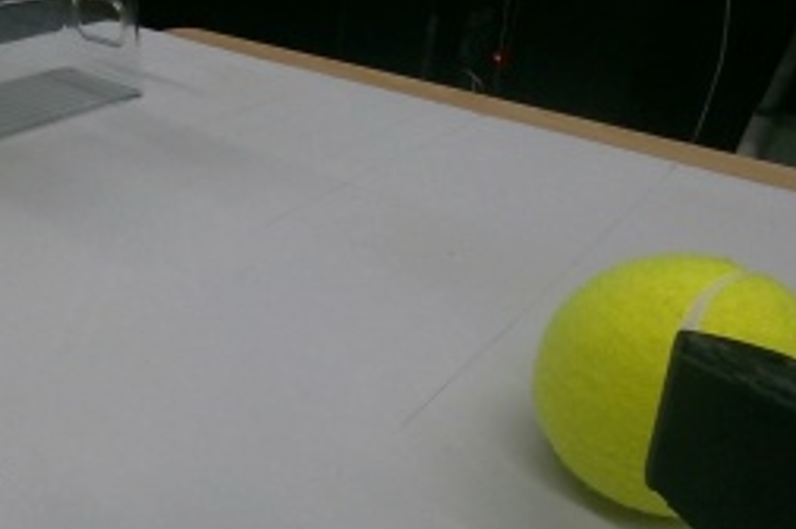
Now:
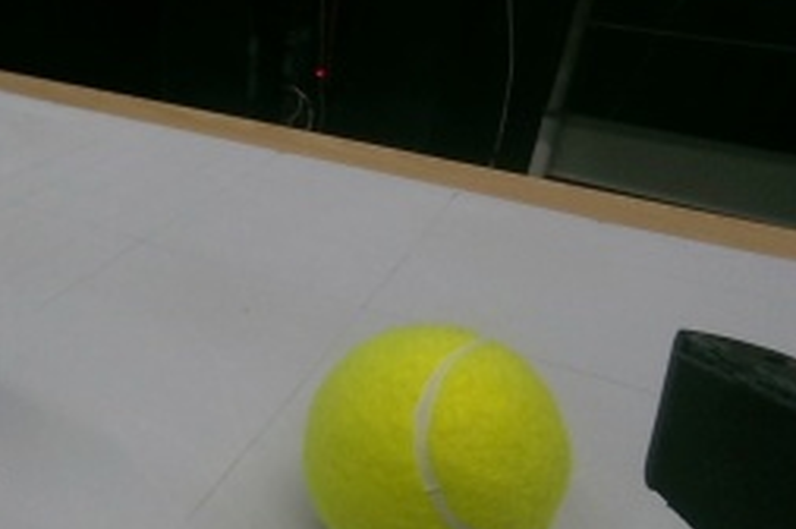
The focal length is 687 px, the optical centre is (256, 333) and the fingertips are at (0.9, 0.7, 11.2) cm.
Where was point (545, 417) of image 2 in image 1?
out of view
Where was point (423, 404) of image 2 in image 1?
[688, 321]
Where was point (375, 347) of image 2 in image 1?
[630, 269]
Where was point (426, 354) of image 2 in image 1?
[692, 275]
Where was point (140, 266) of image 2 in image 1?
[344, 205]
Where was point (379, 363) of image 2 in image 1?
[637, 281]
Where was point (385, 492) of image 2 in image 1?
[636, 403]
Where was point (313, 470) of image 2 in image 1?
[546, 385]
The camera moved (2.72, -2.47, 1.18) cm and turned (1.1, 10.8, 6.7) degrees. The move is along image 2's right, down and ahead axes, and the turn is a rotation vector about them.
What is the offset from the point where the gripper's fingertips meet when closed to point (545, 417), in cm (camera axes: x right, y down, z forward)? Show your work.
Same point in image 1: out of view, so can't triangulate
Estimated depth ≈ 15.6 cm
Right of the camera = (x - centre x) · depth / focal length = (545 - 256) · 15.6 / 687 = 6.6 cm
Down from the camera = (y - centre y) · depth / focal length = (417 - 333) · 15.6 / 687 = 1.9 cm
Offset = (right, down, depth) - fingertips = (6.6, 1.9, 15.6) - (0.9, 0.7, 11.2) = (5.7, 1.2, 4.4) cm
Would the fingertips close on that exact spot? no
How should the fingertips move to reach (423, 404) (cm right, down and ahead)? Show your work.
Same point in image 1: (688, 321)
Lens distortion: small
Without the rotation = (688, 321) rotated by (-1.1, -10.8, -6.7) degrees = (522, 296)
Parallax in y = 296 - 404 = -108 px
Pixels from centre = 296 - 333 = -37 px
Depth = (focal length · move down - pixels from centre · move ahead) / parallax = (687 · (-2.47) - (-37) · 1.18) / (-108) = (-1696.89 - (-43.66)) / (-108) = -1653.23 / (-108) = 15.3 cm
Right of the camera = (x - centre x) · depth / focal length = (423 - 256) · 15.3 / 687 = 3.7 cm
Down from the camera = (y - centre y) · depth / focal length = (404 - 333) · 15.3 / 687 = 1.6 cm
Offset = (right, down, depth) - fingertips = (3.7, 1.6, 15.3) - (0.9, 0.7, 11.2) = (2.8, 0.9, 4.1) cm
Would the fingertips close on that exact spot? no
